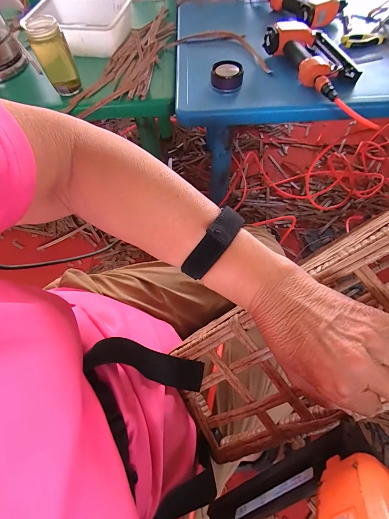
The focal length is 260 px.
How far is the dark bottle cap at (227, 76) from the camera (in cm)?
61.6
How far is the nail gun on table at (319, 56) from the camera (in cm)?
62.3
